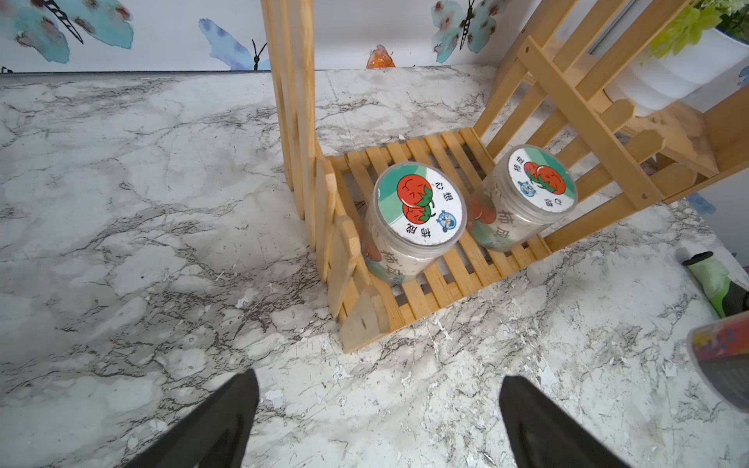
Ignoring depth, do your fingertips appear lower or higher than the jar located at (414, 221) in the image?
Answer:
The fingertips are lower in the image.
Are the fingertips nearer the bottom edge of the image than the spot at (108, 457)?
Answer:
No.
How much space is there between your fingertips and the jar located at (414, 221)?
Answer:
The gap is 13.4 centimeters.
